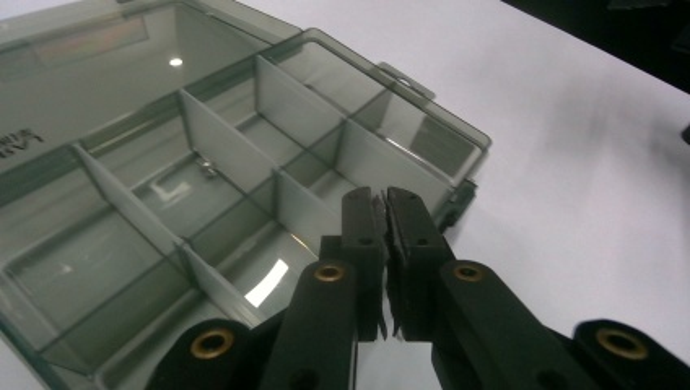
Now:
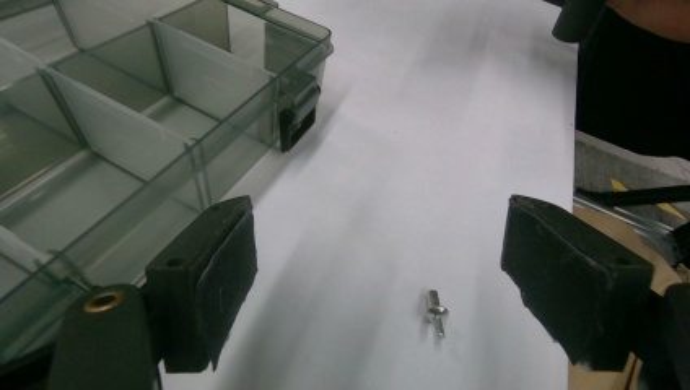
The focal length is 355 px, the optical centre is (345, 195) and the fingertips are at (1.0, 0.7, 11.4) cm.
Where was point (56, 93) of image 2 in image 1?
[278, 187]
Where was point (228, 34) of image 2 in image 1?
[383, 114]
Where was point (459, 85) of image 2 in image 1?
[578, 176]
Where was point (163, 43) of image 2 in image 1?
[347, 134]
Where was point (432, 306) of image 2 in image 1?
out of view
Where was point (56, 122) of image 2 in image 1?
[265, 203]
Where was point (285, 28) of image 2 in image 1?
[444, 124]
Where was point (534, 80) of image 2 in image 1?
[653, 178]
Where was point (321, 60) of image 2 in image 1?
[480, 166]
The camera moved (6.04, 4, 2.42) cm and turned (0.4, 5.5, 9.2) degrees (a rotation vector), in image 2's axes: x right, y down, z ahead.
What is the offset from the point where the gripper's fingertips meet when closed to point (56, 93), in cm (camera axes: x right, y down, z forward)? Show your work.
Match in image 1: (278, 187)
Lens distortion: small
With the camera's turn undone = (278, 187) rotated by (-0.4, -5.5, -9.2) degrees = (242, 203)
Shift in x = 242 - 56 = 186 px
Pixels from centre = 242 - 345 = -103 px
Depth = (focal length * move right - pixels from centre * move ahead) / shift = (355 * 6.04 - (-103) * 2.42) / 186 = (2144.2 - (-249.26)) / 186 = 2393.46 / 186 = 12.9 cm
Right of the camera: about -10.7 cm
Down from the camera: about -3.7 cm
Offset = (right, down, depth) - fingertips = (-10.7, -3.7, 12.9) - (1.0, 0.7, 11.4) = (-11.7, -4.4, 1.5) cm
Between the fingers? no
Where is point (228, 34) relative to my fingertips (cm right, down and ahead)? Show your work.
Match in image 1: (383, 114)
Lens distortion: small
With the camera's turn undone = (383, 114) rotated by (-0.4, -5.5, -9.2) degrees = (336, 115)
Shift in x = 336 - 228 = 108 px
Pixels from centre = 336 - 345 = -9 px
Depth = (focal length * move right - pixels from centre * move ahead) / shift = (355 * 6.04 - (-9) * 2.42) / 108 = (2144.2 - (-21.78)) / 108 = 2165.98 / 108 = 20.1 cm
Right of the camera = (x - centre x) * depth / focal length = (228 - 345) * 20.1 / 355 = -6.6 cm
Down from the camera = (y - centre y) * depth / focal length = (34 - 195) * 20.1 / 355 = -9.1 cm
Offset = (right, down, depth) - fingertips = (-6.6, -9.1, 20.1) - (1.0, 0.7, 11.4) = (-7.6, -9.8, 8.7) cm
Between the fingers? no
